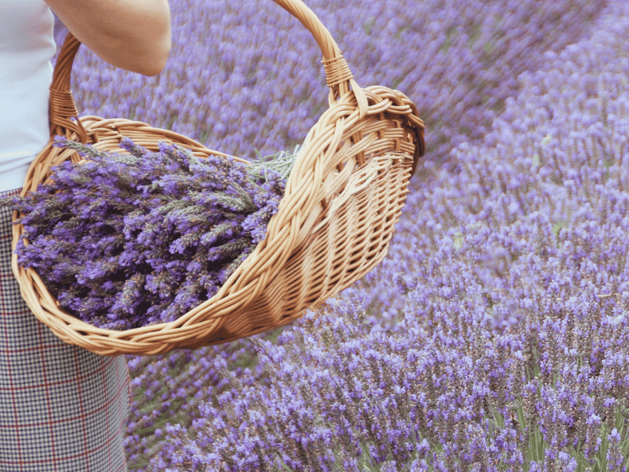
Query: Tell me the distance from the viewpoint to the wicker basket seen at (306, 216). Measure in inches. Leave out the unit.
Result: 38
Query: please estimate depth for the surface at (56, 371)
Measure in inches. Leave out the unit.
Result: 43
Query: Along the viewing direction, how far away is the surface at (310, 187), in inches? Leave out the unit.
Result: 38
